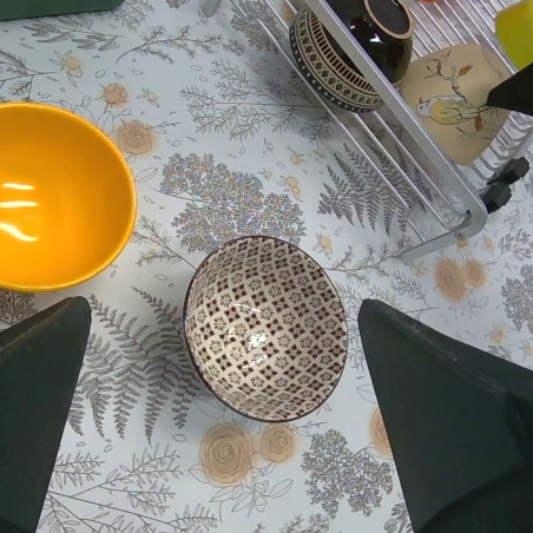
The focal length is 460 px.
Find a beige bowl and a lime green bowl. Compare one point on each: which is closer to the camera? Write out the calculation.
Beige bowl: at (447, 85), depth ≈ 39.1 cm
Lime green bowl: at (532, 26), depth ≈ 50.8 cm
Depths: 39.1 < 50.8
Closer: beige bowl
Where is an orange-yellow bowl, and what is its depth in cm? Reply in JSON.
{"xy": [26, 190], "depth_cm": 28.6}
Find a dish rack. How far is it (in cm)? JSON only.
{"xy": [432, 190], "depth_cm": 48.9}
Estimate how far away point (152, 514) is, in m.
0.28
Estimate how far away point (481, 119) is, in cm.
39.2
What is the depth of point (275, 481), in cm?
32.1
